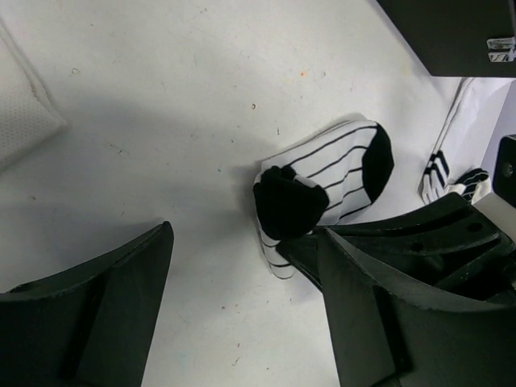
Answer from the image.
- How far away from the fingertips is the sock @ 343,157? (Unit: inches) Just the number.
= 4.8
